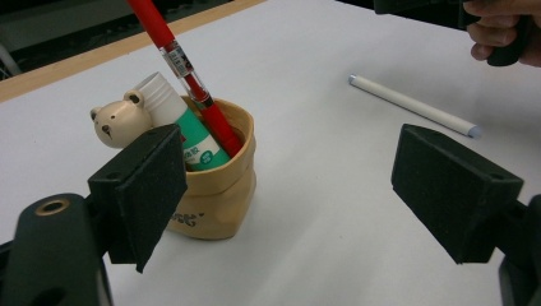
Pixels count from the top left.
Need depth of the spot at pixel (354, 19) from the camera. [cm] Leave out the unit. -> 49.0
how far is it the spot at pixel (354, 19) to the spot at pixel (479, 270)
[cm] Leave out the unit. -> 44.1
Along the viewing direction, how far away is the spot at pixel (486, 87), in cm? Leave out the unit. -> 33.7
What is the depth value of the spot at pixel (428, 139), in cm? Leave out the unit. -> 8.8
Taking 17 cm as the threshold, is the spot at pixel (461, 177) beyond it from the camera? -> No.
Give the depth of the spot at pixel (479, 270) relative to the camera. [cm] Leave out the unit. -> 18.3
